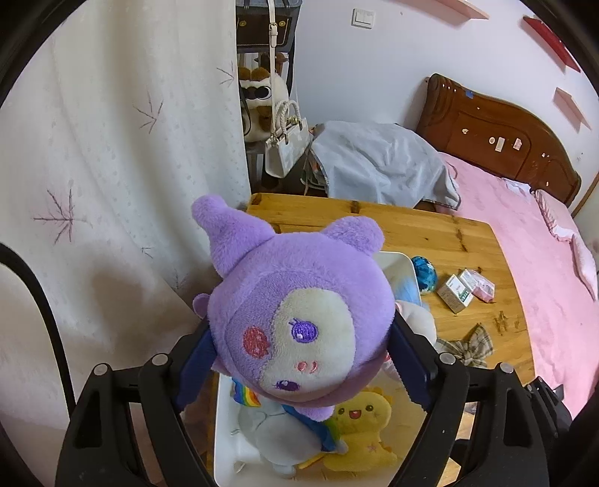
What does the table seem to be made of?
Light brown wood

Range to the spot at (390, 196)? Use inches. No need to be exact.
Approximately 26 inches.

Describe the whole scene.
A black gripper holds a purple plush toy above a white bin with other soft toys in it, on a table. Behind the table is a bed with pink bedding and a dark headboard. A pale curtain hangs on the left, with bags beside it.

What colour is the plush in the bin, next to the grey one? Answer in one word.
Yellow

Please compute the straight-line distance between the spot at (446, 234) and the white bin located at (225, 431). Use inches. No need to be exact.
Approximately 20 inches.

